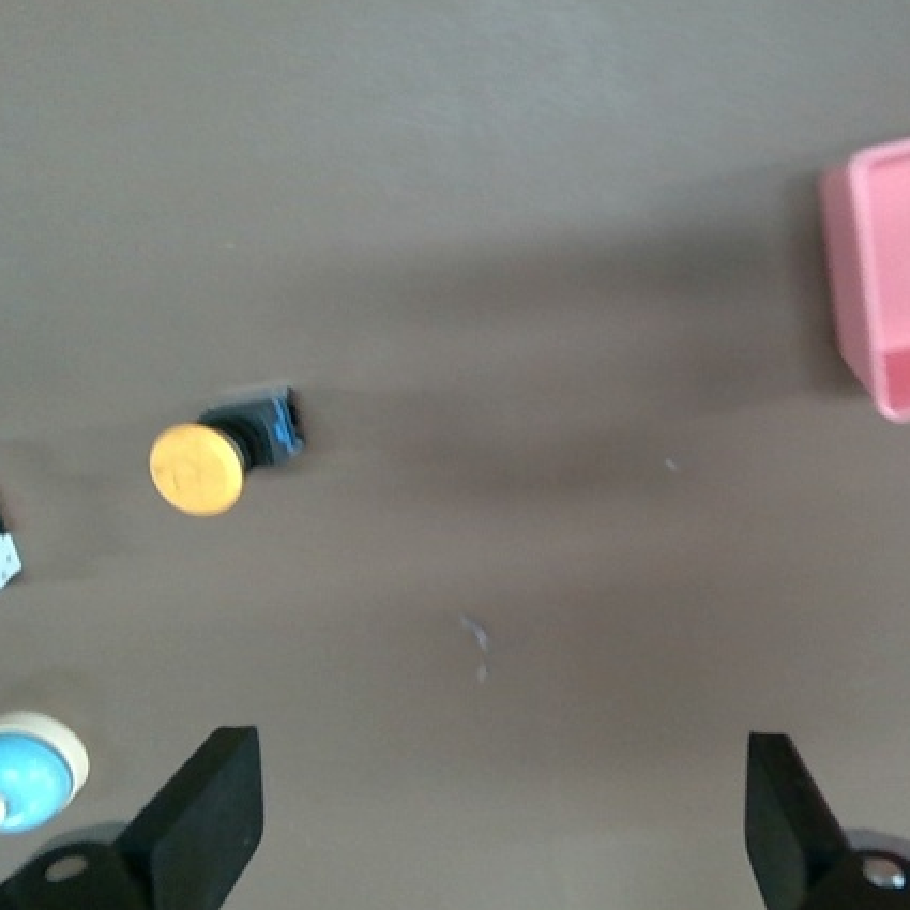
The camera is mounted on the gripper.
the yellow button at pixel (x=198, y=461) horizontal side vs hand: Left.
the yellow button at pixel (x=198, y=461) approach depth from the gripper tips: 18.2 centimeters.
